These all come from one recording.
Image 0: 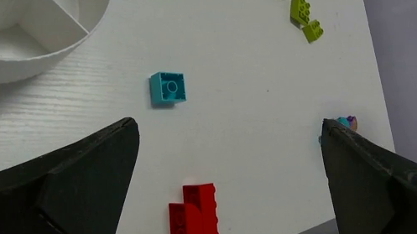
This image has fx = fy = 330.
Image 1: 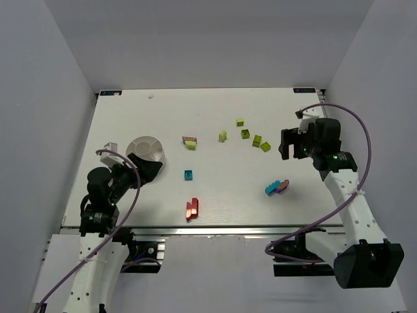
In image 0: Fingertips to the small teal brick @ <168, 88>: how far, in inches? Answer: 8.7
